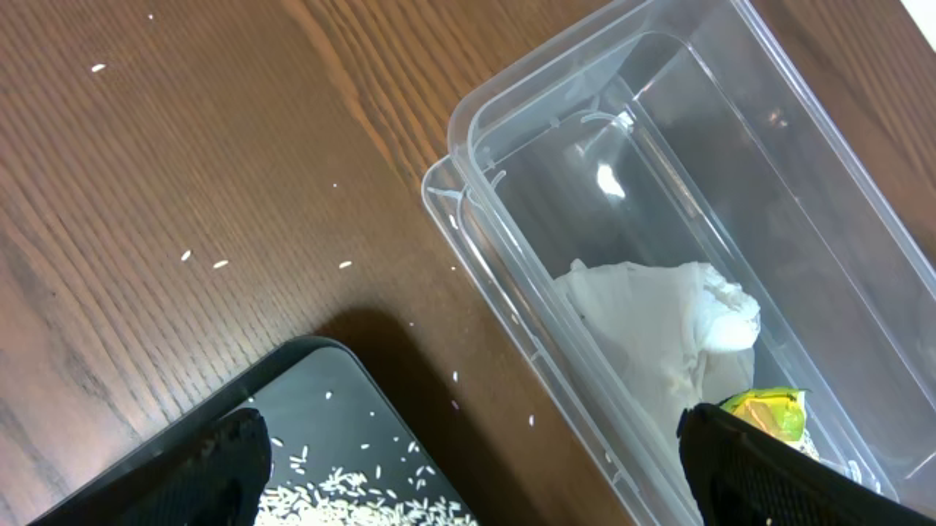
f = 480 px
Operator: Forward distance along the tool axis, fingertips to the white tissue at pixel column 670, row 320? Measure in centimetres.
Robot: Around 14 cm forward.
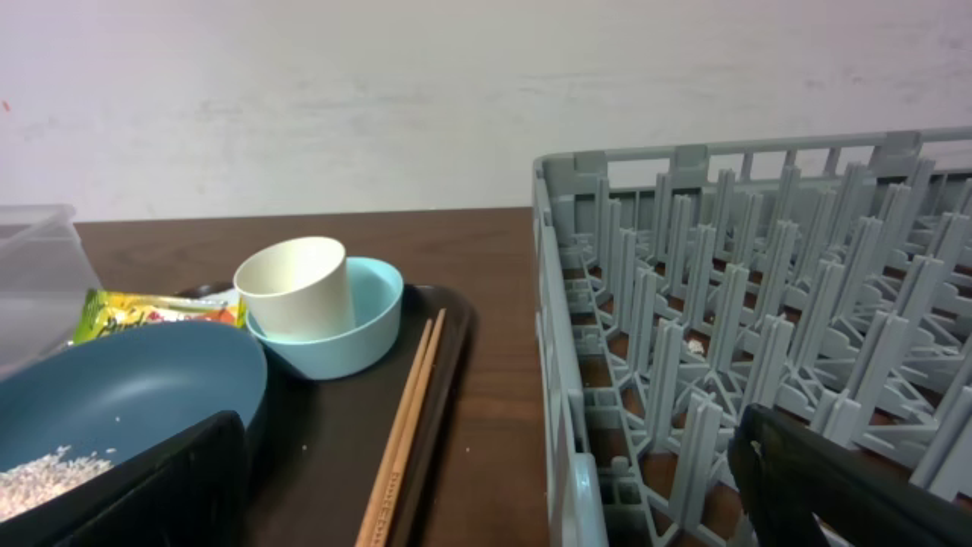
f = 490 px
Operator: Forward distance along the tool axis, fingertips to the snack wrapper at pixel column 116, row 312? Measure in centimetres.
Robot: Around 26 cm forward.
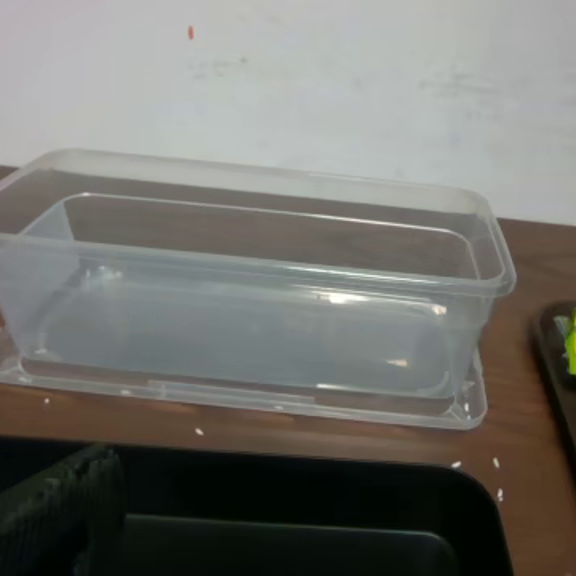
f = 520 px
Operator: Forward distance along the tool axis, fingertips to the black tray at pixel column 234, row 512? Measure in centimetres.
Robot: Around 11 cm forward.
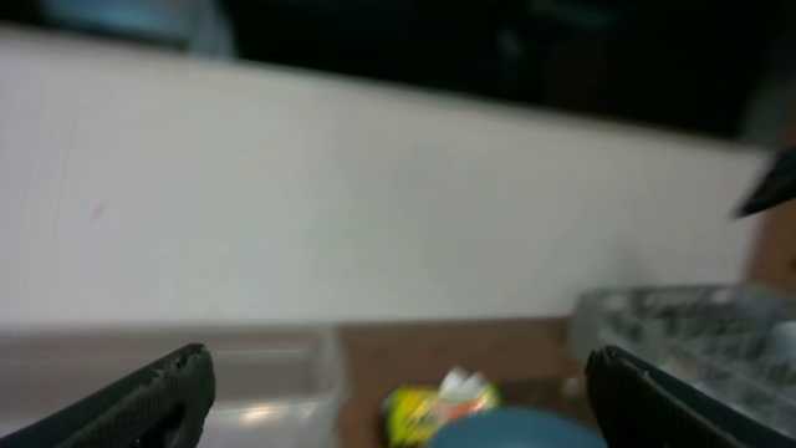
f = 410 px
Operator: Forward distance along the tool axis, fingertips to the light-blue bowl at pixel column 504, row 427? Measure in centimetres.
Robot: Around 19 cm forward.
